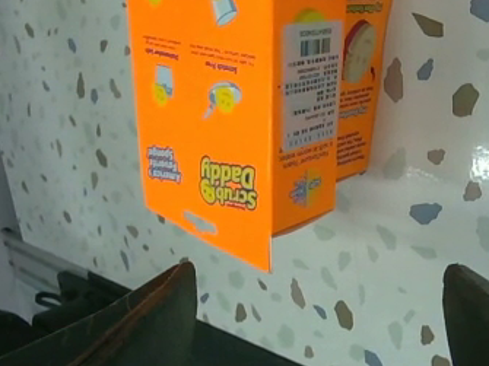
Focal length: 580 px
> How long is the small white label @ (310, 43), measured along its longest visible side?
4.9 cm.
> What's the range from the camera to the small white label @ (310, 43)?
22.4 cm.
